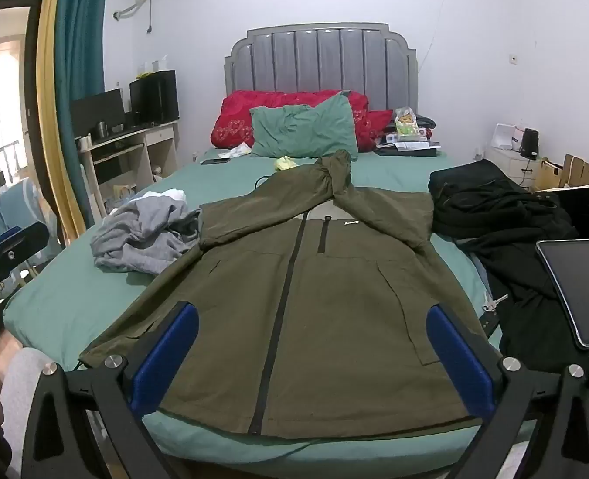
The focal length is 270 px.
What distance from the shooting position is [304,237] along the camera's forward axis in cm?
63.6

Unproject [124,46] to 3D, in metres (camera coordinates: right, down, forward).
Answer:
(-1.619, -1.737, 1.652)

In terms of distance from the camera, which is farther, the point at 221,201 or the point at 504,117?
the point at 504,117

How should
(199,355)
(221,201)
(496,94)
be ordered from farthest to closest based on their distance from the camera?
(496,94) → (221,201) → (199,355)

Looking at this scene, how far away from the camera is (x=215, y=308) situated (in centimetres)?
45.0

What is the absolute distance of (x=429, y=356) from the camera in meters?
0.32

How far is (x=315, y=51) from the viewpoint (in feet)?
5.23

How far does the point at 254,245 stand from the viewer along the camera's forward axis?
0.63 meters

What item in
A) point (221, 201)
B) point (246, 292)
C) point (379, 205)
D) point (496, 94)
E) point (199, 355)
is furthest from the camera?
point (496, 94)

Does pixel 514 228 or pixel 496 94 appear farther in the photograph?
pixel 496 94

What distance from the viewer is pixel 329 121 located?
1217 millimetres

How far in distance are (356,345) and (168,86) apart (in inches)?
87.27

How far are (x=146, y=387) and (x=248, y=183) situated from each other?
1012 mm

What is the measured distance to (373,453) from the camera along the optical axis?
22.7 cm

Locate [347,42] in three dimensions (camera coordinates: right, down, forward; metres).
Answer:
(0.347, -1.383, 1.515)

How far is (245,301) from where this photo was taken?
1.516 ft

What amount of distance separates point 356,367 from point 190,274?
0.39m

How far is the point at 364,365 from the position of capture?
0.33m

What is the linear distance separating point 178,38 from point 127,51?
0.58 meters

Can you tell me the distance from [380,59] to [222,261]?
178.7cm

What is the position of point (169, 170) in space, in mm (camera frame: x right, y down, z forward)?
(-1079, -578, 2108)

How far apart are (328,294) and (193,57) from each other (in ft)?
7.37

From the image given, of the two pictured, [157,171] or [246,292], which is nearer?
[246,292]
